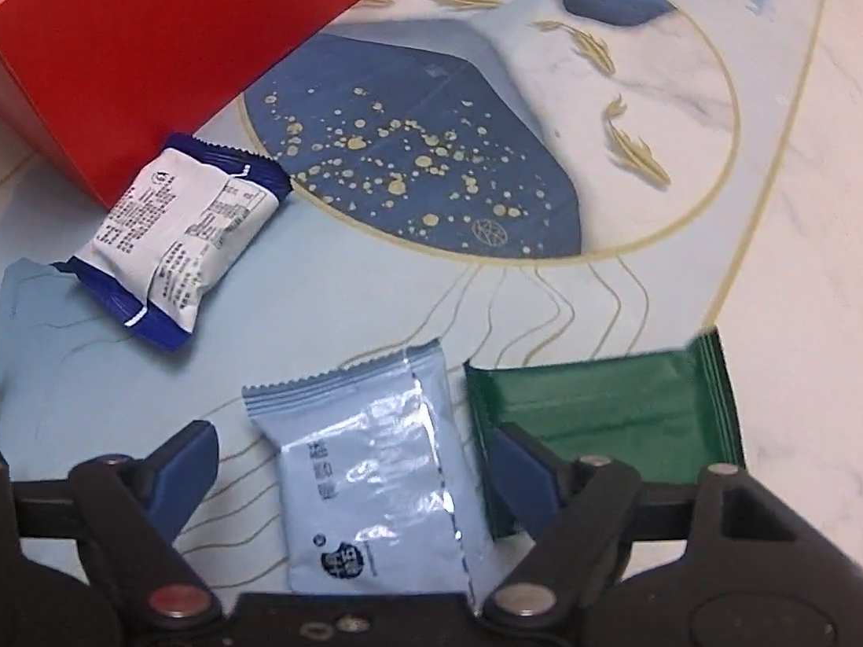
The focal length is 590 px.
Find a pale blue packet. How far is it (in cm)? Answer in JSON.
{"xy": [379, 491], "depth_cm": 15.0}
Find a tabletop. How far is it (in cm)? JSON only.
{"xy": [839, 200], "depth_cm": 19.5}
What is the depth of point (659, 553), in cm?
13.5
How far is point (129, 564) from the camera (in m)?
0.062
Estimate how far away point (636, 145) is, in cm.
21.8
